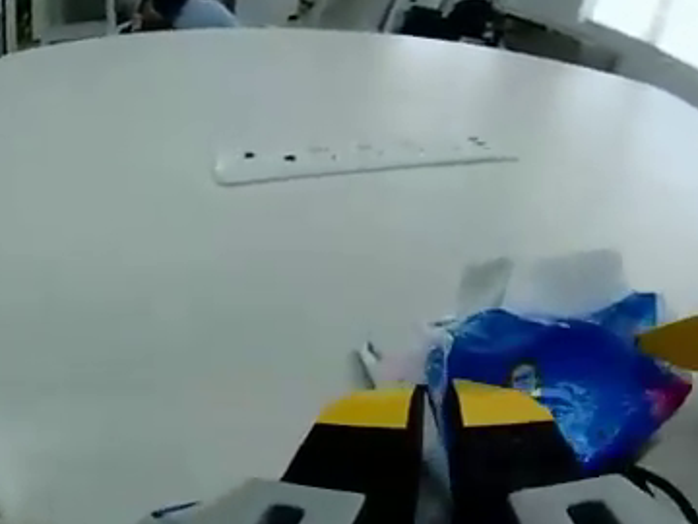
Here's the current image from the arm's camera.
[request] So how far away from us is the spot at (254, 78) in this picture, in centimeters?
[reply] 46.7
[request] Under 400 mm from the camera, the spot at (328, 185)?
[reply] yes
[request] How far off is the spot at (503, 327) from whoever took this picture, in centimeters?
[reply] 14.0
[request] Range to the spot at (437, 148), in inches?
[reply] 14.7
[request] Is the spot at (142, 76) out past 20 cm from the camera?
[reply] yes
